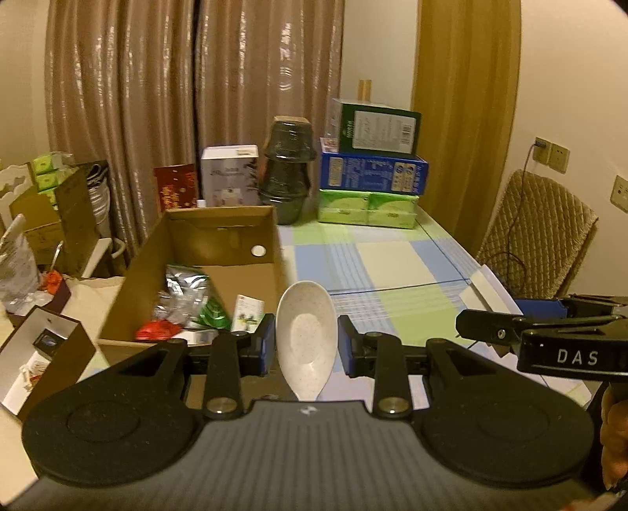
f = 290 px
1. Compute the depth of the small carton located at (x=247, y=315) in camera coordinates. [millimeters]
Maybe 405mm.
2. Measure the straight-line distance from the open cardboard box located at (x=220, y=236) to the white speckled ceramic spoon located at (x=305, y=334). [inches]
About 17.2in apart.
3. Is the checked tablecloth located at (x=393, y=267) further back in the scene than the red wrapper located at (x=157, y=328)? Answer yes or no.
yes
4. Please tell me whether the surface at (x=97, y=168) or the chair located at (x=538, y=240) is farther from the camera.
I think the surface at (x=97, y=168).
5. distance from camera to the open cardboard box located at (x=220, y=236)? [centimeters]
I'd estimate 54.9cm.
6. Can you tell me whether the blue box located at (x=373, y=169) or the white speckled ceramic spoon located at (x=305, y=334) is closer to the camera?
The nearer one is the white speckled ceramic spoon.
